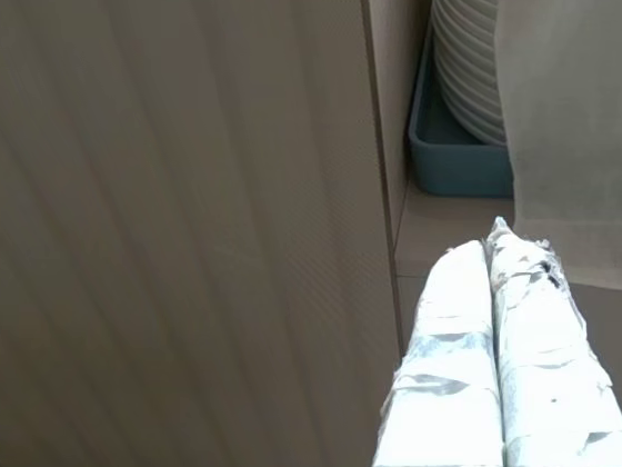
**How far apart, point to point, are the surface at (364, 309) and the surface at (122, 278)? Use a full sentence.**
The distance from the surface at (364, 309) to the surface at (122, 278) is 160 mm.

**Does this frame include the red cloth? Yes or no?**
No.

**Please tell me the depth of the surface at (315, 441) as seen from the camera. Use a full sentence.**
As far as I can tell, the surface at (315, 441) is 585 mm from the camera.

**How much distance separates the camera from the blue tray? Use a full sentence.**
Seen from the camera, the blue tray lies at a depth of 462 mm.

